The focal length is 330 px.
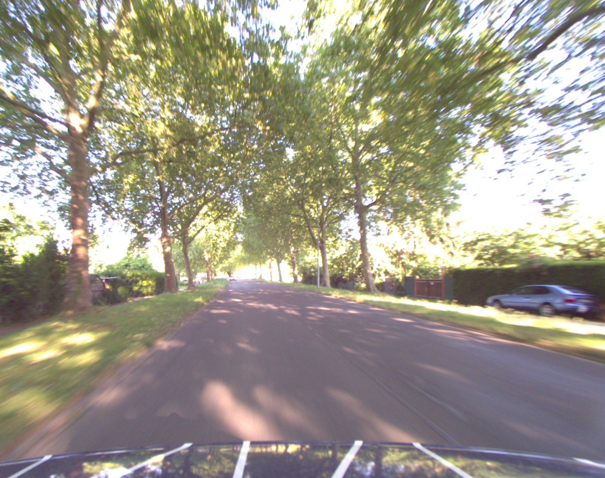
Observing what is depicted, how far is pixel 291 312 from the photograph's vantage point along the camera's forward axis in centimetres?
1368

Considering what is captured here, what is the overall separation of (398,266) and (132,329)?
30.5 m

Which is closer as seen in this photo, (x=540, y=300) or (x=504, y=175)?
(x=504, y=175)

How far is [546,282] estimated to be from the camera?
1790 centimetres

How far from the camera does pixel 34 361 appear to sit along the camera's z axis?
196 inches

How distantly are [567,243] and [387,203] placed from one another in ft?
31.9

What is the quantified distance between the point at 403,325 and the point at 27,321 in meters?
16.7

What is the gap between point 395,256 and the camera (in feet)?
130

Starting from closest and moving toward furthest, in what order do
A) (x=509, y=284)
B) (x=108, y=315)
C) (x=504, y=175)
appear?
(x=108, y=315)
(x=504, y=175)
(x=509, y=284)

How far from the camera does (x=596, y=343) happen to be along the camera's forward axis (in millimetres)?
7634

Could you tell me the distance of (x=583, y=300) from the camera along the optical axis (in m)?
15.2

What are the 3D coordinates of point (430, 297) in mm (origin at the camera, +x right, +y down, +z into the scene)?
(9576, 4693, 27357)

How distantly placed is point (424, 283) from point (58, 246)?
26.6m

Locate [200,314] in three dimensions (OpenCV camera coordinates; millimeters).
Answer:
(-4249, 3087, 12761)

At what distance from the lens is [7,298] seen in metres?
13.0

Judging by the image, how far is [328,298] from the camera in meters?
21.0

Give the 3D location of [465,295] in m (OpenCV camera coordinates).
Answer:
(10.15, 3.74, 23.13)

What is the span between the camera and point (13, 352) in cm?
553

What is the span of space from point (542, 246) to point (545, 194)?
41.6 ft

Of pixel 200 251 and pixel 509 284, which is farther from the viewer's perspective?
pixel 200 251

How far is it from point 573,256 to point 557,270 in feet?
16.4

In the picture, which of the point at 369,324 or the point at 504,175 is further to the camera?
the point at 504,175

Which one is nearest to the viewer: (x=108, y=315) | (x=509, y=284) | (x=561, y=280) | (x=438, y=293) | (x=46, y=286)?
(x=108, y=315)
